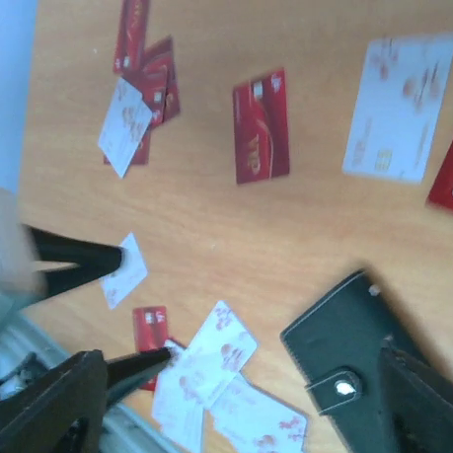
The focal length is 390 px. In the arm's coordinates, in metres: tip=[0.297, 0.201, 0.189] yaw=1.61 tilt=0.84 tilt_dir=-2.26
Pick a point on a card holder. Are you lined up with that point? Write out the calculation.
Card holder: pixel (334, 342)
Going straight down, the gripper lands at: (430, 306)
Error right in the picture ≈ -0.056 m
Error up in the picture ≈ -0.026 m
Picture right, in the arm's axes = (cos(yaw), sin(yaw)) = (cos(1.61), sin(1.61)) = (-0.039, 0.999)
Picture up, in the arm's axes = (-sin(yaw), cos(yaw)) = (-0.999, -0.039)
Move = error right × picture right + error up × picture up = -0.056 × (-0.039, 0.999) + (-0.026) × (-0.999, -0.039) = (0.028, -0.055) m
New position = tip + move = (0.297, 0.201) + (0.028, -0.055) = (0.325, 0.146) m
Length of the move = √(0.028² + (-0.055)²) = 0.062 m
Lined up (within 0.02 m)? 0.062 ≥ 0.02, so no
